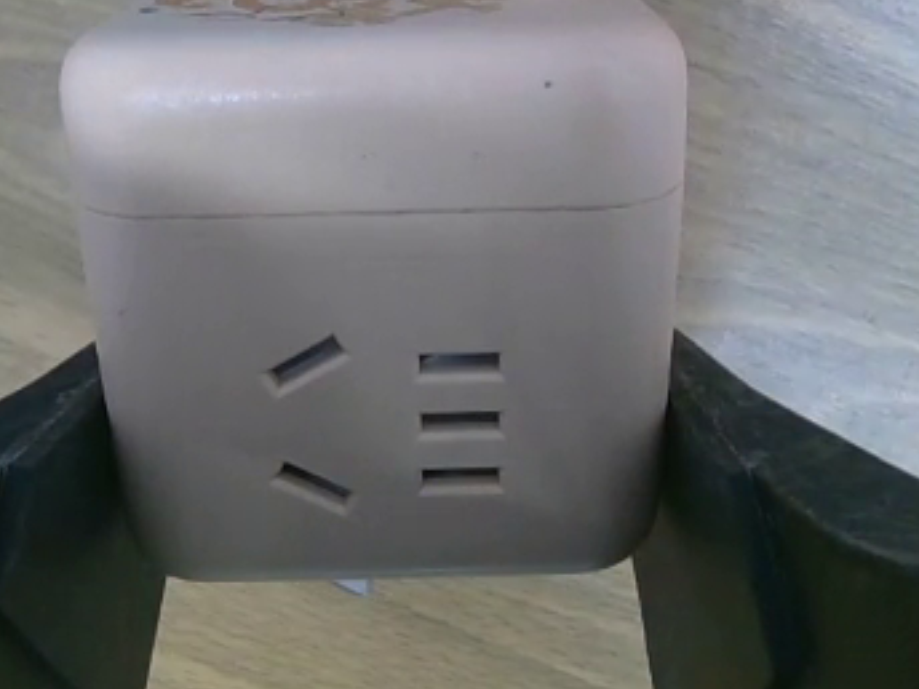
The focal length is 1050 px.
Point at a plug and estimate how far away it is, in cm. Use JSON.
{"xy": [380, 177], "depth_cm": 9.0}
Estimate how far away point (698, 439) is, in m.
0.10
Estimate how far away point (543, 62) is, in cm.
8.8
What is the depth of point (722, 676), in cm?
9.4
